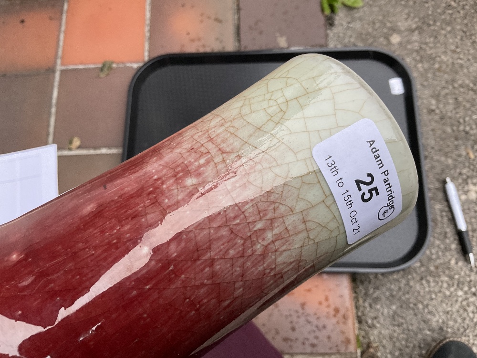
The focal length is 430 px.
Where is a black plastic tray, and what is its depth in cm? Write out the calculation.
Position in the image: (232, 74)
Edges: (141, 67), (425, 186)
Size in the image = √((425 - 141)² + (186 - 67)²) = 308 px
Actual size ≈ 43.2 cm
Distance from the camera = focal length · actual size / size in the image = 430 · 43.2 / 308 = 60.3 cm
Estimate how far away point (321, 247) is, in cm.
31.1
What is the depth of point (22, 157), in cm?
60.7
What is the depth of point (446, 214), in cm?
59.8
